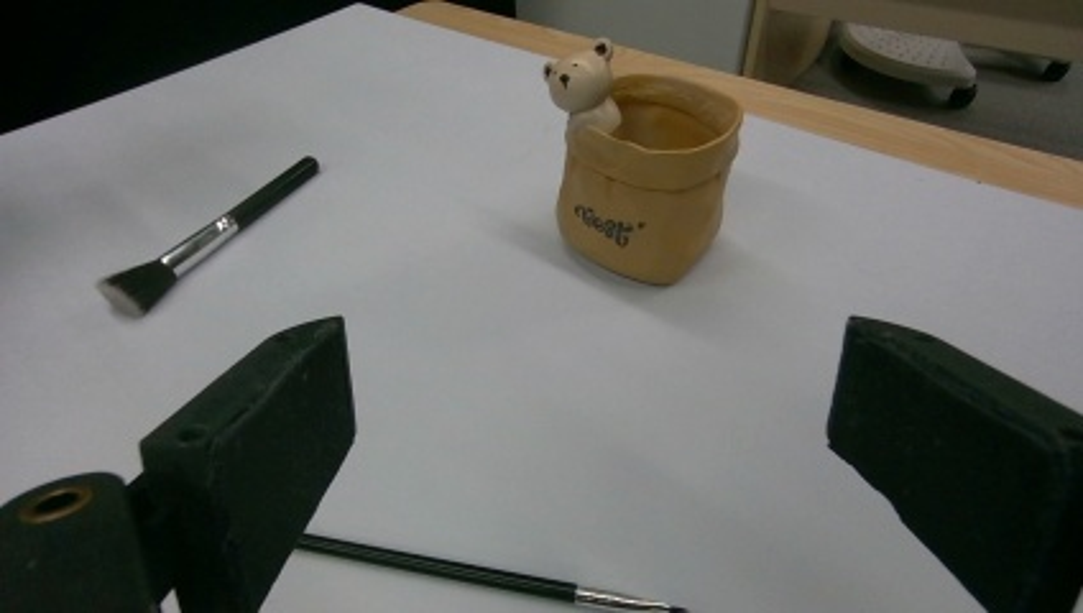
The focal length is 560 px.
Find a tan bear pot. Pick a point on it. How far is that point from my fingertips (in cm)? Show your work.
Where the fingertips would meet: at (583, 338), depth ≈ 11.2 cm
Tan bear pot: at (652, 180), depth ≈ 23.3 cm
Ahead = object depth − fingertip depth = 23.3 − 11.2 = 12.1 cm
Right of the fingertips ≈ 3.8 cm
Down from the fingertips ≈ -5.9 cm
Total distance = √(ahead² + right² + down²) = √(12.1² + 3.8² + (-5.9)²) = 14.0 cm
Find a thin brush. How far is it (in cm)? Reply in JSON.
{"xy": [494, 578], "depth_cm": 18.6}
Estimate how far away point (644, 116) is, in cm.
28.0
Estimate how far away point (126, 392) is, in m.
0.252
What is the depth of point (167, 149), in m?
0.408
